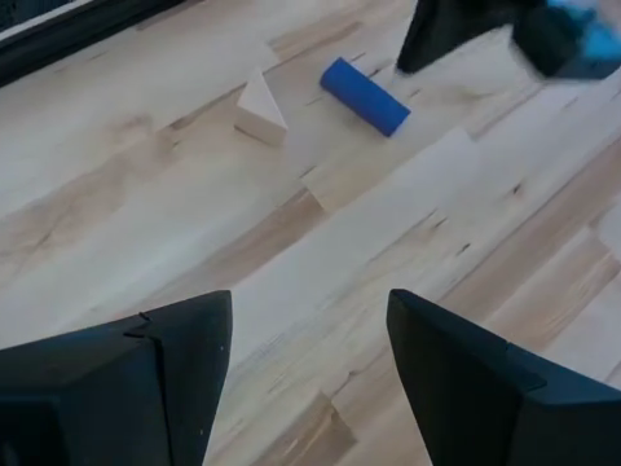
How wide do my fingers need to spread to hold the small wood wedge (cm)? 3.4
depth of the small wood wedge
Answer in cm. 30.7
